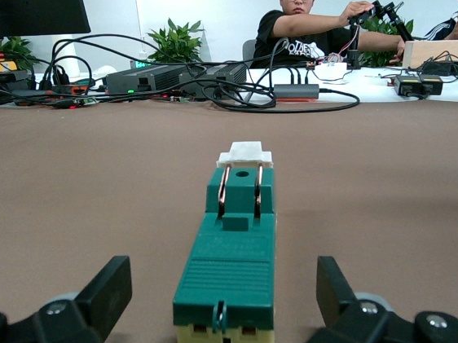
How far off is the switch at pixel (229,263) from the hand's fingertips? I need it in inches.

roughly 0.6 inches

